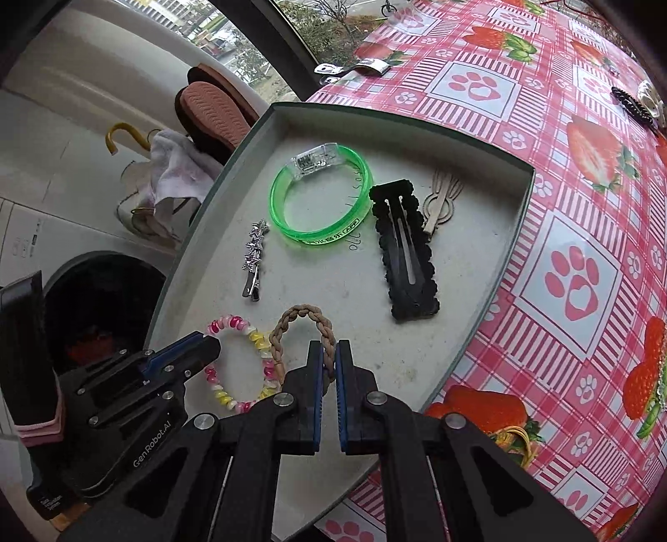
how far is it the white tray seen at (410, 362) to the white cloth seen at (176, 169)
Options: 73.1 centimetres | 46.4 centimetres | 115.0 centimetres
46.4 centimetres

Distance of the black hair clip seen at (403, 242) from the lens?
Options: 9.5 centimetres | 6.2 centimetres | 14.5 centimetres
14.5 centimetres

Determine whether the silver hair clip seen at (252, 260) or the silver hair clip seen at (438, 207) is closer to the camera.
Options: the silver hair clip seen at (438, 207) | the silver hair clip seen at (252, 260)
the silver hair clip seen at (438, 207)

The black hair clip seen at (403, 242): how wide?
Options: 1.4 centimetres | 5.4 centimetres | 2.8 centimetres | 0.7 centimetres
2.8 centimetres

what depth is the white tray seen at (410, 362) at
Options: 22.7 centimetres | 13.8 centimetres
13.8 centimetres

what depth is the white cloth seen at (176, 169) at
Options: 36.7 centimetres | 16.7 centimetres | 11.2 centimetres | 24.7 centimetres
36.7 centimetres

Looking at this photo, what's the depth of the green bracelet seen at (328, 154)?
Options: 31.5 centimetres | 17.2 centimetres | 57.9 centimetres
17.2 centimetres

